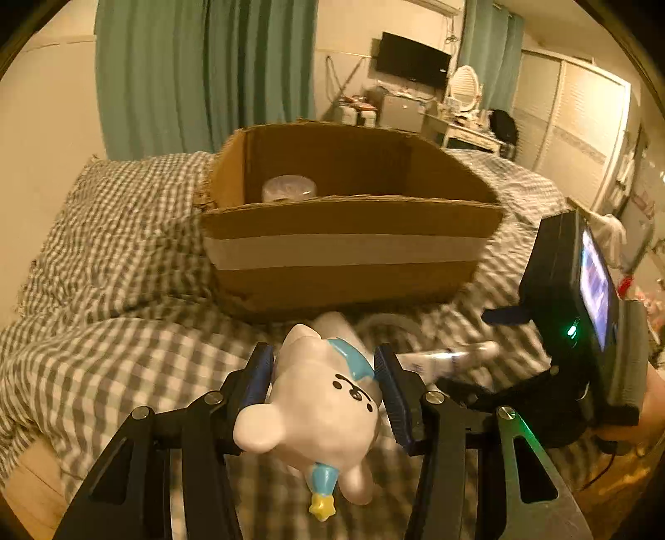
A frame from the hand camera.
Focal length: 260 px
[request] Pixel x=341, y=326 vs pixel x=383, y=457: is the first one farther from the camera? (yes/no)
[reply] Yes
[request] camera distance: pixel x=175, y=186 less than pixel x=311, y=106? (yes/no)
[reply] Yes
[request] Length of the straight line joining pixel x=383, y=457 and pixel x=338, y=99? (in cm) Roughly is fine.
[reply] Somewhere around 248 centimetres.
[request] For this image, is the camera closer to pixel x=141, y=257 or not, when compared with pixel x=338, y=99? (yes/no)
[reply] Yes
[request] Judge whether pixel x=282, y=66 lies more than 80 centimetres away from the camera. (yes/no)
[reply] Yes
[request] Pixel x=341, y=326 is how far from pixel x=311, y=106? (in cm) Roughly is fine.
[reply] Roughly 228 centimetres in a straight line.
